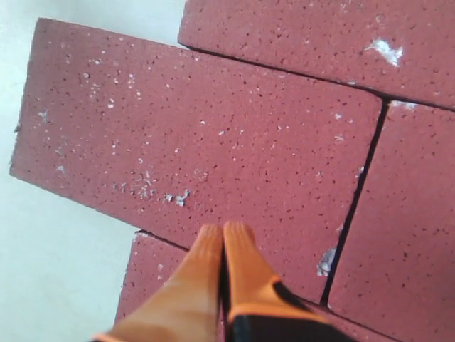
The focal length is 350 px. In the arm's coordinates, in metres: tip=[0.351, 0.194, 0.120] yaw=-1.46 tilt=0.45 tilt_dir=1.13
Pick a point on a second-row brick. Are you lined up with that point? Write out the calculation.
Second-row brick: pixel (206, 135)
Spot straight below the gripper: (280, 195)
Offset right in the image ≈ -0.047 m
Offset up in the image ≈ 0.031 m
Image right, in the arm's axes = (cos(yaw), sin(yaw)) = (cos(-1.46), sin(-1.46)) = (0.111, -0.994)
Image up, in the arm's axes = (-sin(yaw), cos(yaw)) = (0.994, 0.111)
Move = offset right × image right + offset up × image up = -0.047 × (0.111, -0.994) + 0.031 × (0.994, 0.111) = (0.026, 0.050) m
Target = tip + move = (0.351, 0.194) + (0.026, 0.050) = (0.377, 0.244) m
Length of the move = √(0.026² + 0.050²) = 0.056 m
Lined up (within 0.02 m)? 0.056 ≥ 0.02, so no
